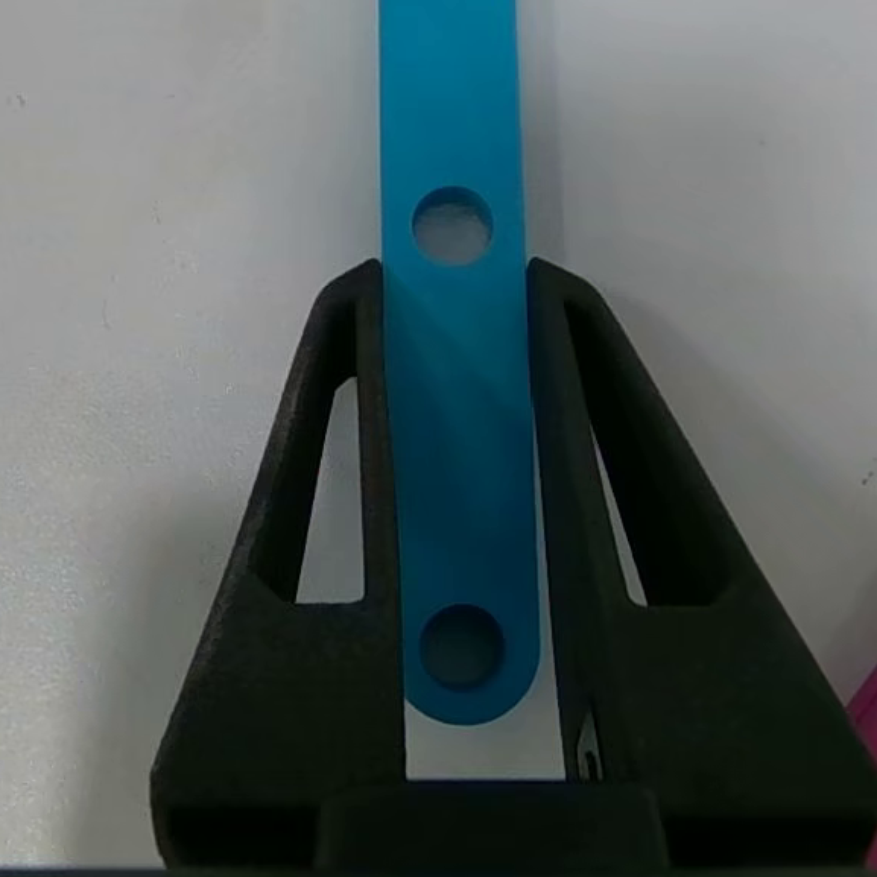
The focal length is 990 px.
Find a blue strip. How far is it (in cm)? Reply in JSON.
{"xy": [453, 91], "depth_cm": 11.4}
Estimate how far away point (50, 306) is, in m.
0.114
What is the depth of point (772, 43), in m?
0.121
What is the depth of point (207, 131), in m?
0.118
